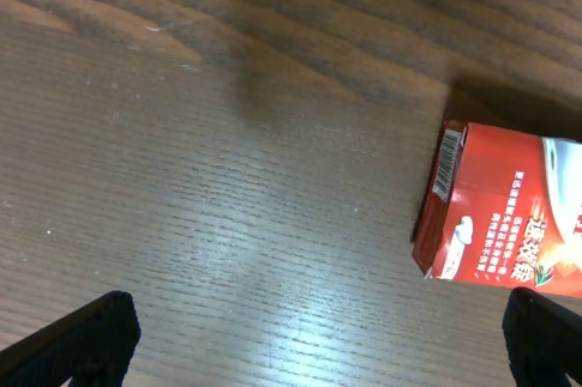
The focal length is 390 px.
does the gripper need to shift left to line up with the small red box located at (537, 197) no
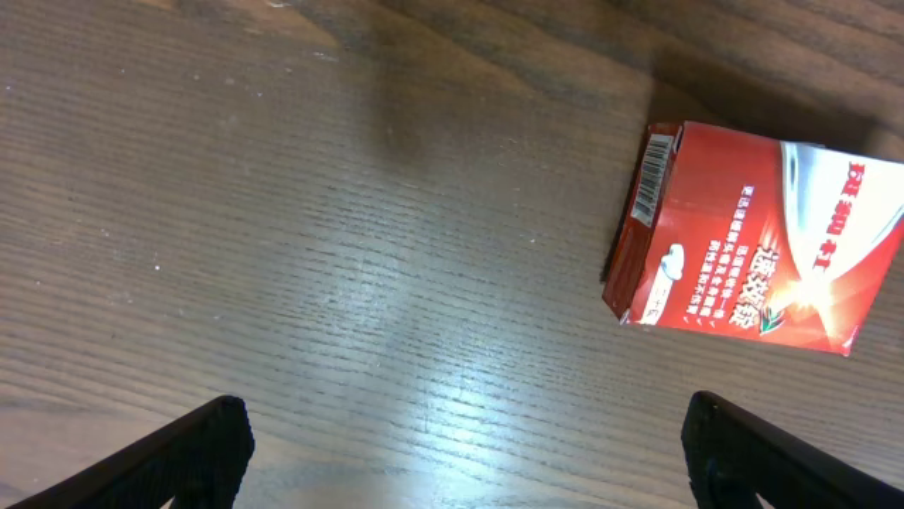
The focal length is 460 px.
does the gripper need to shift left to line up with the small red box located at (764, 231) no
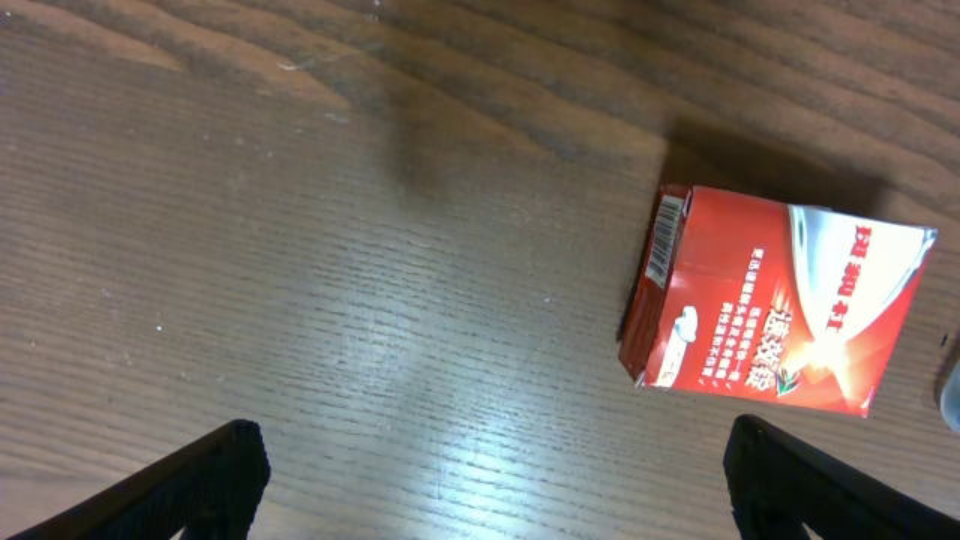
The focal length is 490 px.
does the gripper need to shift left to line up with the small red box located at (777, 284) no
